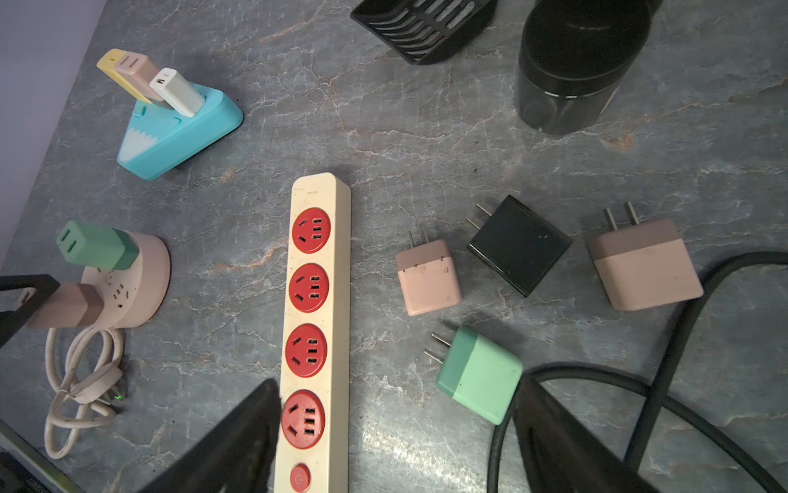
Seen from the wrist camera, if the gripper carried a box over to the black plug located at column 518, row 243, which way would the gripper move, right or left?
right
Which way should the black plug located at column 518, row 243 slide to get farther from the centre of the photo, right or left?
right
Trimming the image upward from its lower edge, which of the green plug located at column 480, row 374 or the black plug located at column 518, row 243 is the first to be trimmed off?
the green plug
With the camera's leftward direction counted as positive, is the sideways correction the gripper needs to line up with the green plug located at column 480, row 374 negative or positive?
negative
